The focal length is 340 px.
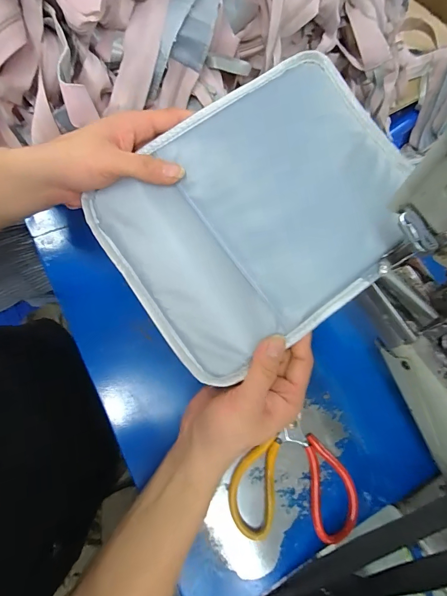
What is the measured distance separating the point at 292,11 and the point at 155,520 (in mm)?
596

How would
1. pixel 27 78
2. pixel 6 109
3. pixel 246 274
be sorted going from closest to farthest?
pixel 246 274, pixel 27 78, pixel 6 109

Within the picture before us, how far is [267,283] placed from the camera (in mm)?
312

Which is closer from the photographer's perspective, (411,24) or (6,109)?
(6,109)

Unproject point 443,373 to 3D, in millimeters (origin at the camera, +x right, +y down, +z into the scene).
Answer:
(193, 67, 303)

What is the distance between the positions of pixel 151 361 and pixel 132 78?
43.3cm

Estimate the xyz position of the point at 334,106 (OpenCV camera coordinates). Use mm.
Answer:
(111, -191, 343)

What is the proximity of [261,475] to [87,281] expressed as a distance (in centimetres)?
40.4

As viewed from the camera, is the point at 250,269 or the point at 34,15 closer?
the point at 250,269

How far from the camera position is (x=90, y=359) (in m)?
0.601

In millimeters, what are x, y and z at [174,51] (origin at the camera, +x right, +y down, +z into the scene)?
(-54, -276, 384)

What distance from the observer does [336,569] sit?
33.2cm

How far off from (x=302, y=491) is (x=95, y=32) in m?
0.548

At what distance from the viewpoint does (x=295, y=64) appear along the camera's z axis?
0.342 m

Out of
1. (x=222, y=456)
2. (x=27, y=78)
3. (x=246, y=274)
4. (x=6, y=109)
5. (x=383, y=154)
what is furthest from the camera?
(x=6, y=109)

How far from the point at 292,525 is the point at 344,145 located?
1.318 ft

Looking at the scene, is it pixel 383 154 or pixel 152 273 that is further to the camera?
pixel 383 154

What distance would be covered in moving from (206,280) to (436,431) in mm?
260

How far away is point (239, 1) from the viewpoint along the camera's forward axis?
413 mm

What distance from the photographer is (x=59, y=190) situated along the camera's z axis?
312mm

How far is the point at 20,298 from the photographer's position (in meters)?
0.858

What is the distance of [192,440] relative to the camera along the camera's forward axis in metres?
0.291

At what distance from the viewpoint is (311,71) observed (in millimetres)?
341
